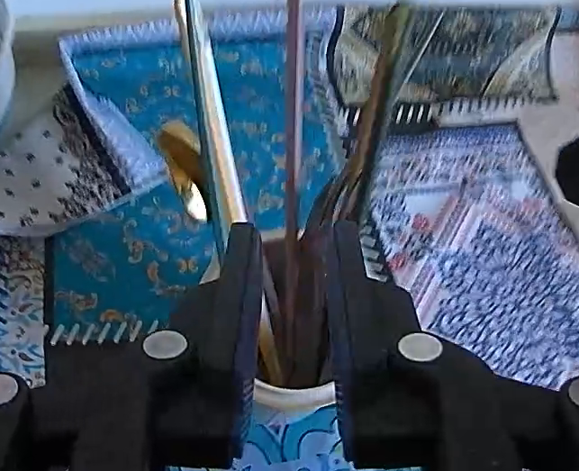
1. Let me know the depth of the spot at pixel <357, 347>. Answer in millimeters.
90 mm
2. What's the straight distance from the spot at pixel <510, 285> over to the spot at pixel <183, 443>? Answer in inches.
14.5 in
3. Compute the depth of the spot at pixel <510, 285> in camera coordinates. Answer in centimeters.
39.7 cm
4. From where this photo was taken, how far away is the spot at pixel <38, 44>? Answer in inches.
15.9 in
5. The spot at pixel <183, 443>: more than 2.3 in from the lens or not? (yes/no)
yes
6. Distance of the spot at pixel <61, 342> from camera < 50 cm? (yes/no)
yes
